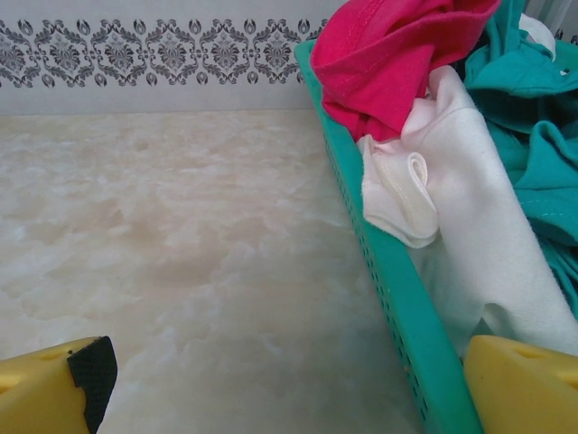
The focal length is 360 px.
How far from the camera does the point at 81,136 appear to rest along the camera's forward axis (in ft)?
1.304

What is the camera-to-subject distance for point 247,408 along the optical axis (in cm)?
18.9

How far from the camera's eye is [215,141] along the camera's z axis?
0.394 m

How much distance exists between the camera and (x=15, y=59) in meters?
0.393

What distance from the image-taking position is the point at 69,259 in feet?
0.867

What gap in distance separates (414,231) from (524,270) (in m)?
0.038

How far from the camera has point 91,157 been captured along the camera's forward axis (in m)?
0.366

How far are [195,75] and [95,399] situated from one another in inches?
15.83

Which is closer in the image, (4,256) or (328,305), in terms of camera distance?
(328,305)

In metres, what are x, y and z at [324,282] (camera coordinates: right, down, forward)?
(0.025, 0.044, 0.253)

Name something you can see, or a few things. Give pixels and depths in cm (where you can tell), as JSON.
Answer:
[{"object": "teal basket", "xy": [384, 270]}, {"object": "red-pink shirt", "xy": [397, 55], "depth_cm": 15.9}]

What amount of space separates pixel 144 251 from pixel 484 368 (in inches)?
9.62

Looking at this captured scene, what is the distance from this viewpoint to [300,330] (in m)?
0.224

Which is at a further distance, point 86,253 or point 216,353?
point 86,253

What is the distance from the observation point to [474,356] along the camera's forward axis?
0.090 m

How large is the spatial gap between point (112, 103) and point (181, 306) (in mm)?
317

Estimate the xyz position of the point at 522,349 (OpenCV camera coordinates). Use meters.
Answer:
(0.053, 0.029, 0.081)

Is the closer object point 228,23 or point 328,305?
point 328,305
